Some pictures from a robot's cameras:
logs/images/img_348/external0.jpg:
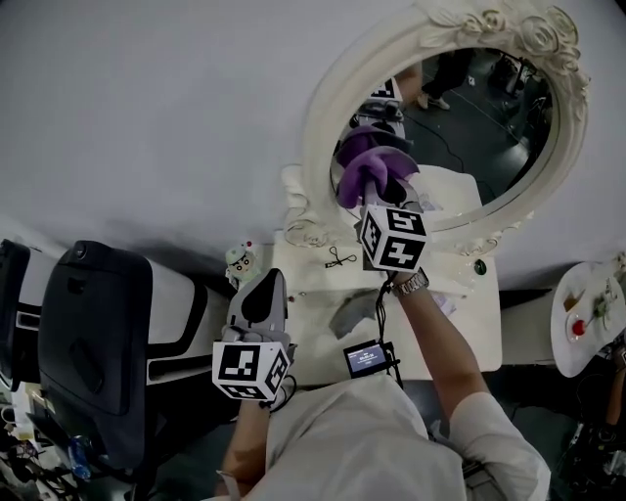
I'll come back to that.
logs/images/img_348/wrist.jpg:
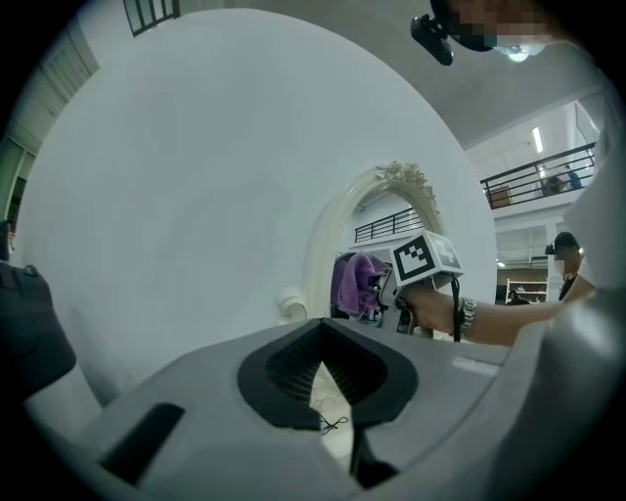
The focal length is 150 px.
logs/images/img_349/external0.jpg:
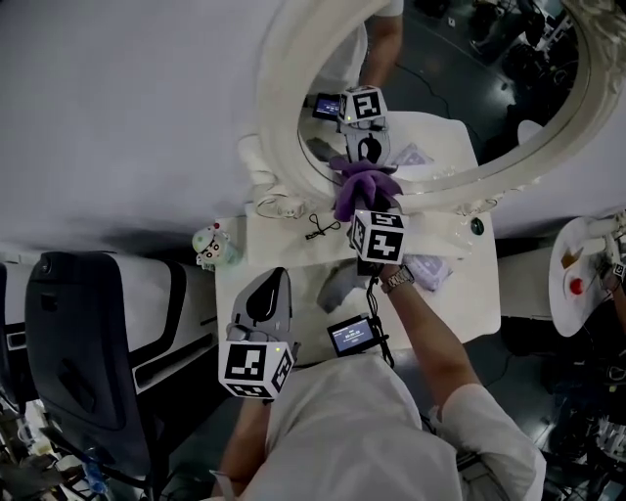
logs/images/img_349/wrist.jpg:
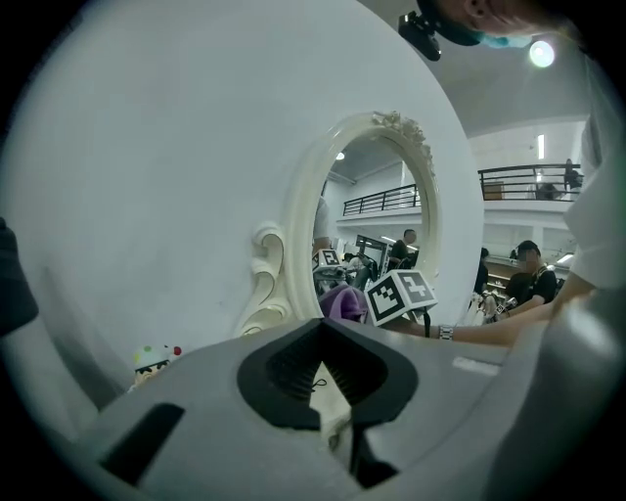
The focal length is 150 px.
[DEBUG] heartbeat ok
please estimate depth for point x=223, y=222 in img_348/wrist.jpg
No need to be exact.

24 centimeters

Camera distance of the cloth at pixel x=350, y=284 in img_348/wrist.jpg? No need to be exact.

29 centimeters

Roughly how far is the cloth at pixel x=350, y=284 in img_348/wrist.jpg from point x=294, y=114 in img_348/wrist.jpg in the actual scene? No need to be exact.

43 centimeters

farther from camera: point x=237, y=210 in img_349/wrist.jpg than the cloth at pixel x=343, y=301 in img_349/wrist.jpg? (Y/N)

N

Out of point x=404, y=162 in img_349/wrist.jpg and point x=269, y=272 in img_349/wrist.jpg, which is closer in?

point x=269, y=272 in img_349/wrist.jpg

